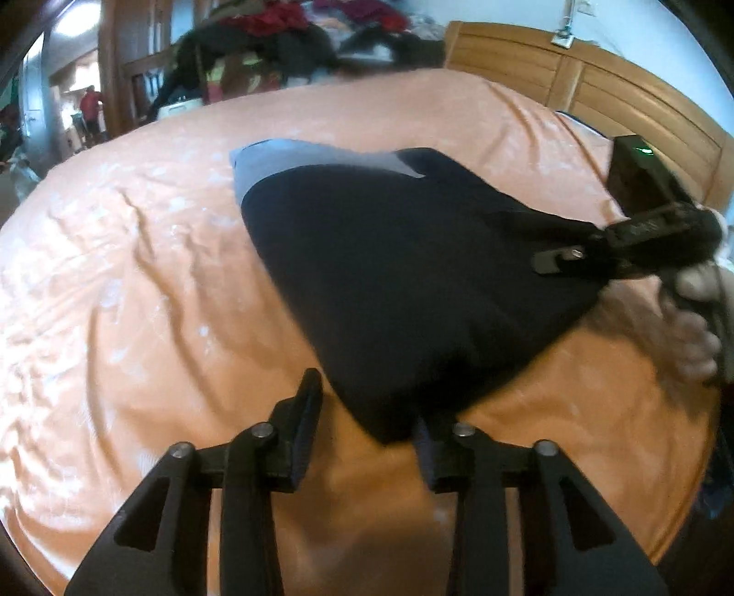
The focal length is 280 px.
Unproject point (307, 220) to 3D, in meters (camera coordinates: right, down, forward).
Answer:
(-0.042, -0.061, 0.194)

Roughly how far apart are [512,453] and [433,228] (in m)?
0.170

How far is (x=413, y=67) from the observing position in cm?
94.2

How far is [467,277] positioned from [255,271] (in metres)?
0.147

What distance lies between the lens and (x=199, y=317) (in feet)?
0.486

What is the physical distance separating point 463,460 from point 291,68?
155.3 cm

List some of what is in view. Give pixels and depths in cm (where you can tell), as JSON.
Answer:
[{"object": "black garment", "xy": [403, 275], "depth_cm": 16.6}, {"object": "wooden headboard", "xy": [597, 92]}, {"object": "orange bed sheet", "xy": [137, 298], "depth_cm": 15.1}, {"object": "grey band", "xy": [311, 158]}]

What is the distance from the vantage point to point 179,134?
0.478 metres

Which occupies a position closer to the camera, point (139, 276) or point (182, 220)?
point (139, 276)

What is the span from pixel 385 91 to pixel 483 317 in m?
0.952

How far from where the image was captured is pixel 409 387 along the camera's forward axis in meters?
0.121

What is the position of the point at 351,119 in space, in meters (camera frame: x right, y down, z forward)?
(-0.032, -0.404, 0.517)

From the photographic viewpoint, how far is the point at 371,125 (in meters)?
0.492

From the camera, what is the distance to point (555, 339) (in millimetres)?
165

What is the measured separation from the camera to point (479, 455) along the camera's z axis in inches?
2.66

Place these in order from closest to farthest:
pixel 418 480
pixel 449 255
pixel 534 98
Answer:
pixel 418 480 → pixel 449 255 → pixel 534 98

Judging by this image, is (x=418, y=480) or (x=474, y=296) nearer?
(x=418, y=480)

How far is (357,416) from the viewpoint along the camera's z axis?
0.126m
